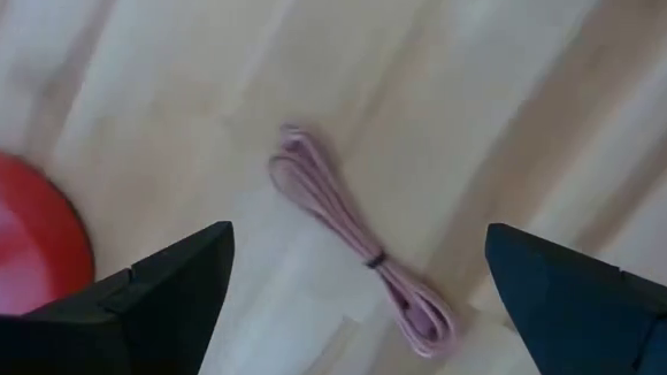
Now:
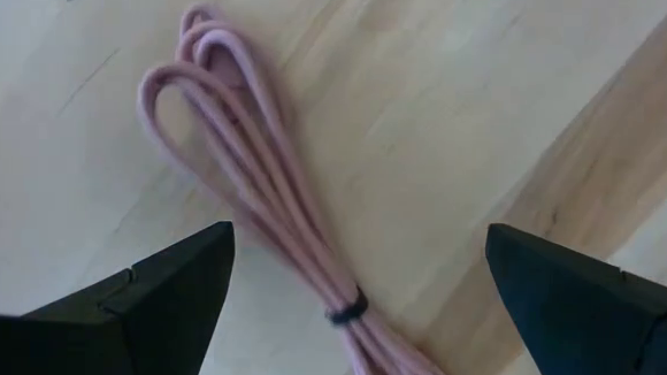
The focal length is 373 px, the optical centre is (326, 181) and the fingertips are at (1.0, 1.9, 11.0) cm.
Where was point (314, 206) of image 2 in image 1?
[352, 210]
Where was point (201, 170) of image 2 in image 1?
[295, 200]
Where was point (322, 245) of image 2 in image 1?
[359, 230]
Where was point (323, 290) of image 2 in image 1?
[361, 251]
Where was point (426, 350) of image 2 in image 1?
[427, 282]
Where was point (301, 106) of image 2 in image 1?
[341, 159]
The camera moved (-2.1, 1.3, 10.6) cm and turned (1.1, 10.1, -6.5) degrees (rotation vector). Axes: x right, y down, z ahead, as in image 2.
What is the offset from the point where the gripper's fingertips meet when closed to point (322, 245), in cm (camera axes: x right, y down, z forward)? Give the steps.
Same point in image 1: (359, 230)
Lens distortion: small
With the camera's turn undone = (359, 230) rotated by (-1.1, -10.1, 6.5) degrees = (287, 237)
Shift in x = 287 - 322 = -35 px
Pixels from centre = 287 - 326 = -39 px
Depth = (focal length · move right - pixels from centre · move ahead) / shift = (373 · (-2.1) - (-39) · 10.6) / (-35) = (-783.3 - (-413.4)) / (-35) = -369.9 / (-35) = 10.6 cm
Right of the camera = (x - centre x) · depth / focal length = (322 - 326) · 10.6 / 373 = -0.1 cm
Down from the camera = (y - centre y) · depth / focal length = (245 - 181) · 10.6 / 373 = 1.8 cm
Offset = (right, down, depth) - fingertips = (-0.1, 1.8, 10.6) - (1.0, 1.9, 11.0) = (-1.1, -0.1, -0.4) cm
Would the fingertips close on that exact spot? yes
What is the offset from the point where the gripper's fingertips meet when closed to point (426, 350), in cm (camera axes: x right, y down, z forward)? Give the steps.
Same point in image 1: (427, 282)
Lens distortion: small
With the camera's turn undone = (427, 282) rotated by (-1.1, -10.1, 6.5) degrees = (347, 294)
Shift in x = 347 - 426 = -79 px
Pixels from centre = 347 - 326 = 21 px
Depth = (focal length · move right - pixels from centre · move ahead) / shift = (373 · (-2.1) - 21 · 10.6) / (-79) = (-783.3 - 222.6) / (-79) = -1005.9 / (-79) = 12.7 cm
Right of the camera = (x - centre x) · depth / focal length = (426 - 326) · 12.7 / 373 = 3.4 cm
Down from the camera = (y - centre y) · depth / focal length = (350 - 181) · 12.7 / 373 = 5.8 cm
Offset = (right, down, depth) - fingertips = (3.4, 5.8, 12.7) - (1.0, 1.9, 11.0) = (2.4, 3.9, 1.7) cm
Would the fingertips close on that exact spot? no
